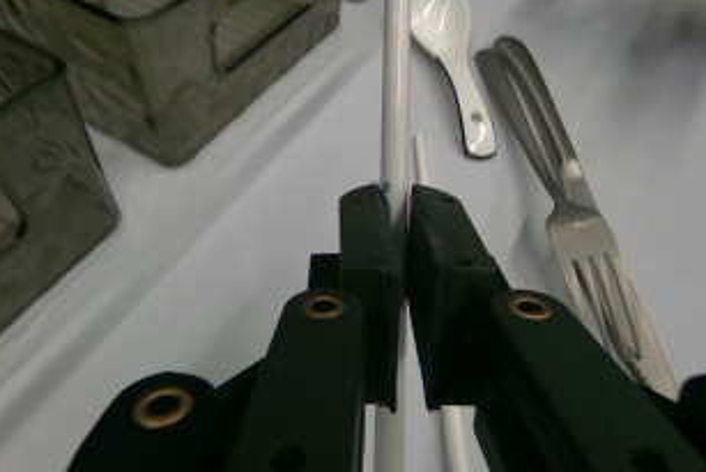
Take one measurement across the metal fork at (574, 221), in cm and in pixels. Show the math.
True span ≈ 2.2 cm
Edge pixels: (548, 233), (598, 212)
Span in pixels = √((598 − 548)² + (233 − 212)²) = 54 px
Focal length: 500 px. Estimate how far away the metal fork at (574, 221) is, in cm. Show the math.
Depth = focal length × true span / span in pixels = 500 × 2.2 / 54 = 20.4 cm
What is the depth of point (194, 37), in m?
0.195
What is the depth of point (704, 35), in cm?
34.0
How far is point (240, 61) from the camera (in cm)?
23.3
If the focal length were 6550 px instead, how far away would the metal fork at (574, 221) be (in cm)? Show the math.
Depth = focal length × true span / span in pixels = 6550 × 2.2 / 54 = 266.9 cm
